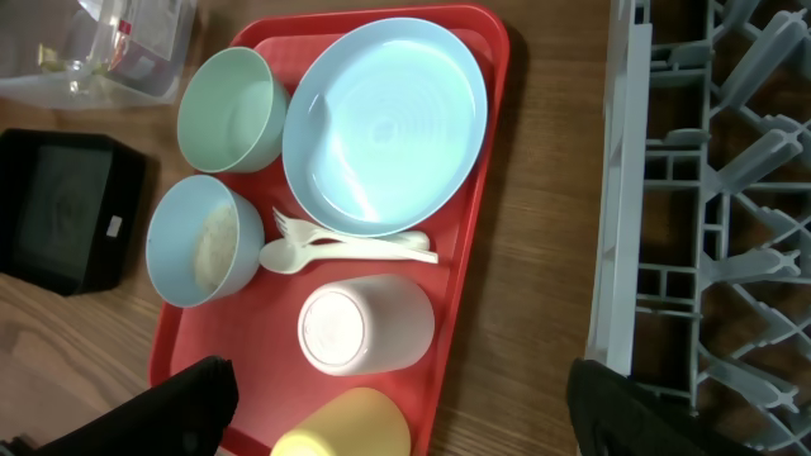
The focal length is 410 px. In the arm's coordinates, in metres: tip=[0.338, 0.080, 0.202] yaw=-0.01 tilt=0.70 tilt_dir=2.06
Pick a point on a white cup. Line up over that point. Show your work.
White cup: at (369, 331)
Spot straight below the gripper: (514, 325)
Error right in the picture: about -0.074 m
Error up in the picture: about -0.002 m
Picture right, in the arm's axes = (cos(yaw), sin(yaw)) = (cos(-0.01), sin(-0.01)) = (1.000, -0.010)
Picture up, in the arm's axes = (-sin(yaw), cos(yaw)) = (0.010, 1.000)
Move = error right * picture right + error up * picture up = -0.074 * (1.000, -0.010) + (-0.002) * (0.010, 1.000) = (-0.074, -0.001) m
New position = tip + move = (0.338, 0.080) + (-0.074, -0.001) = (0.264, 0.079) m
Distance to move = sqrt((-0.074)^2 + (-0.001)^2) = 0.074 m
Lined up already (within 0.02 m)? 0.074 >= 0.02, so no
